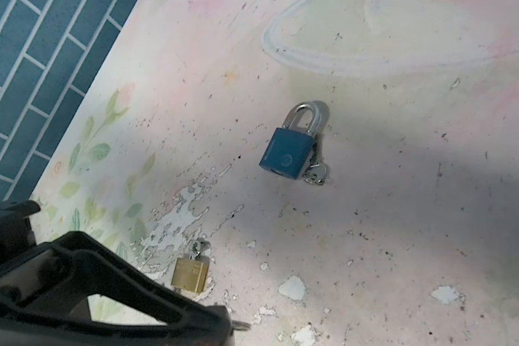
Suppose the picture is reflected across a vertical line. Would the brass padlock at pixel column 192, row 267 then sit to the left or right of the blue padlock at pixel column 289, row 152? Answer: right
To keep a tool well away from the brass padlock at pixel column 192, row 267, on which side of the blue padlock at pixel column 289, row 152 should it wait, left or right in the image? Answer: right
